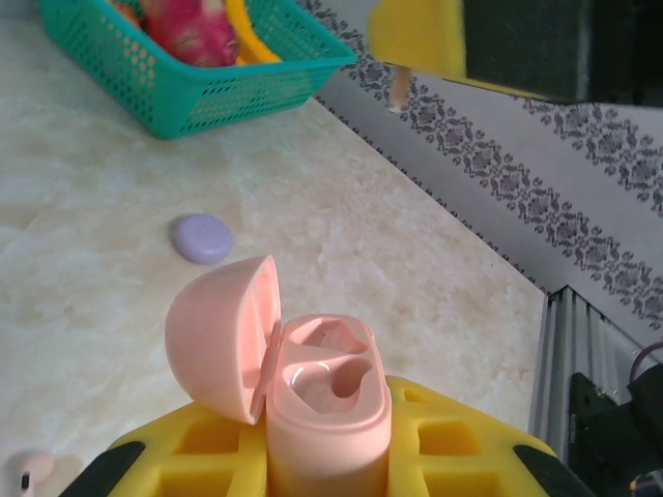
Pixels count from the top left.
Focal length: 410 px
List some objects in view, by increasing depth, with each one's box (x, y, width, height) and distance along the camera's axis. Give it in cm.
1. pink wireless earbud: [16, 450, 39, 47]; 20.6 cm
2. purple round object: [173, 213, 60, 51]; 34.4 cm
3. teal plastic basket: [40, 0, 316, 139]; 37.8 cm
4. pink dragon fruit: [140, 0, 99, 67]; 43.9 cm

